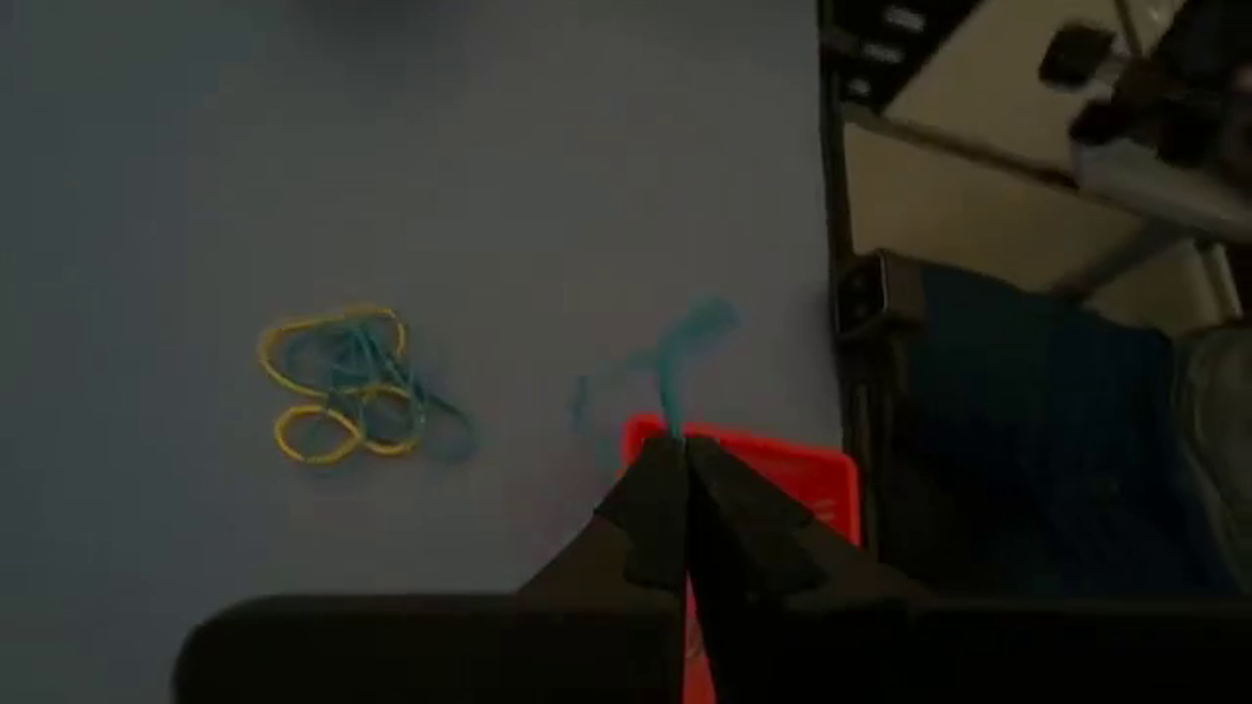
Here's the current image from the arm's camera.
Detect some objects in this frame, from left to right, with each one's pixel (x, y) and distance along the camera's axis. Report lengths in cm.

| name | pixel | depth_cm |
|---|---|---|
| yellow string | [270, 337] | 30.2 |
| red plastic basket | [826, 480] | 30.3 |

